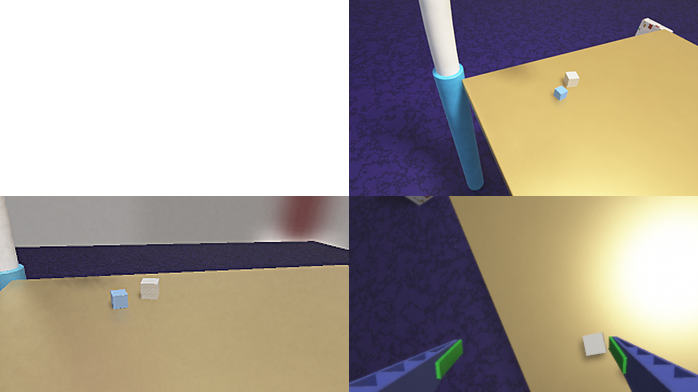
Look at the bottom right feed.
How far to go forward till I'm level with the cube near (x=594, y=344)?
24.6 centimetres
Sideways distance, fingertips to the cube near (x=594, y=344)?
Right: 8.1 centimetres
